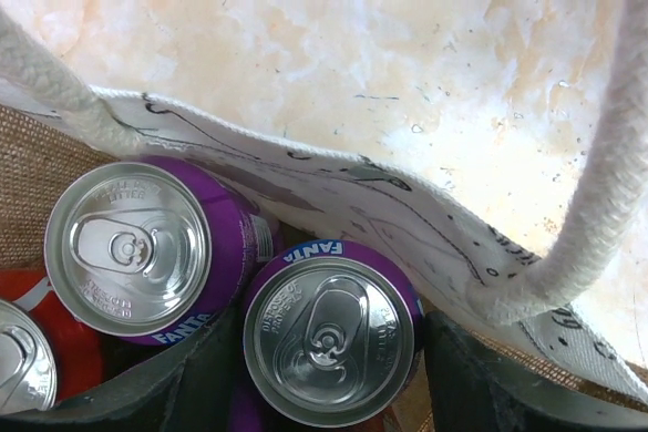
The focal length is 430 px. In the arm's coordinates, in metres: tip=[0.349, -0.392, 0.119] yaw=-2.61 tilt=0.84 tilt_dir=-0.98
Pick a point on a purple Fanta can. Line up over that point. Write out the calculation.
Purple Fanta can: at (329, 331)
Spot straight below the gripper: (333, 322)
Offset right in the picture ≈ 0.000 m
Offset up in the picture ≈ 0.000 m
Picture right, in the arm's axes = (cos(yaw), sin(yaw)) = (cos(-2.61), sin(-2.61)) = (-0.862, -0.507)
Picture up, in the arm's axes = (-sin(yaw), cos(yaw)) = (0.507, -0.862)
Move = offset right × picture right + offset up × picture up = 0.000 × (-0.862, -0.507) + 0.000 × (0.507, -0.862) = (0.000, 0.000) m
Target = tip + move = (0.349, -0.392) + (0.000, 0.000) = (0.349, -0.392) m
Length of the move = √(0.000² + 0.000²) = 0.000 m
Lined up already (within 0.02 m)? 0.000 < 0.02, so yes
